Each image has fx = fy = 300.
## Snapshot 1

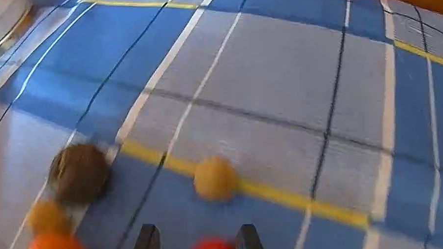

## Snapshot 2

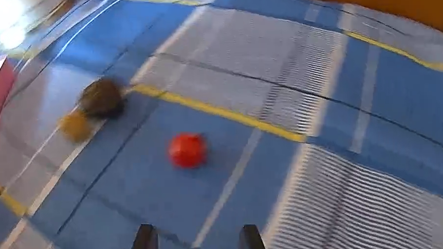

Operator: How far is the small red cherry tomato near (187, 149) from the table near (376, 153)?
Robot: 14.3cm
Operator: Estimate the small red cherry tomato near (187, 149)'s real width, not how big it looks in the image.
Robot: 2.8cm
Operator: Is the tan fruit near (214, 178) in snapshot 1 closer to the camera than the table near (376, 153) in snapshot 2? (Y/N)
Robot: Y
